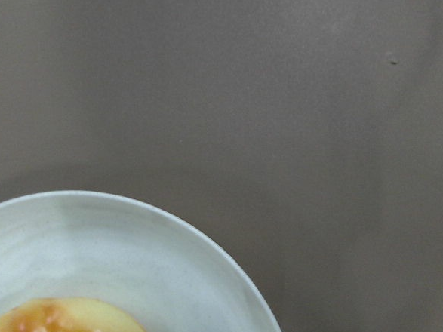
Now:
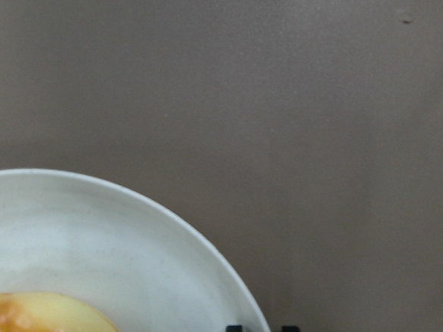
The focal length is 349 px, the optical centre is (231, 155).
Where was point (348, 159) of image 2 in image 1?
[340, 183]
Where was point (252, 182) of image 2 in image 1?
[255, 201]
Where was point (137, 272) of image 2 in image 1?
[152, 279]
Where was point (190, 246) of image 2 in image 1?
[199, 257]
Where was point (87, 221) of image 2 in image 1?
[109, 233]
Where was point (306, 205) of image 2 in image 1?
[302, 223]
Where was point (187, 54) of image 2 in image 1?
[200, 88]
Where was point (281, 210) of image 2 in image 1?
[281, 227]
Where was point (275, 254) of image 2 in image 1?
[274, 266]
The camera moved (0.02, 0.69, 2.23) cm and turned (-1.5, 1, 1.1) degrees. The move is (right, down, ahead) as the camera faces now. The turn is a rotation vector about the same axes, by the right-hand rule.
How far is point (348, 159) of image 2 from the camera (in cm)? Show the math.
In image 1: (340, 183)
Lens distortion: small
Corrected for the turn = (340, 183) rotated by (1.5, -1, -1.1) degrees = (334, 172)
Shift in x = 334 − 348 = -14 px
Pixels from centre = 334 − 231 = 103 px
Depth = (focal length × move right − pixels from centre × move ahead) ÷ shift = (349 × 0.02 − 103 × 2.23) ÷ (-14) = (6.98 − 229.69) ÷ (-14) = -222.71 ÷ (-14) = 15.9 cm
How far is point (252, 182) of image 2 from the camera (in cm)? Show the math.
In image 1: (255, 201)
Lens distortion: small
Corrected for the turn = (255, 201) rotated by (1.5, -1, -1.1) degrees = (250, 191)
Shift in y = 191 − 182 = 9 px, too small to triangulate
Estimated depth ≈ 16.7 cm
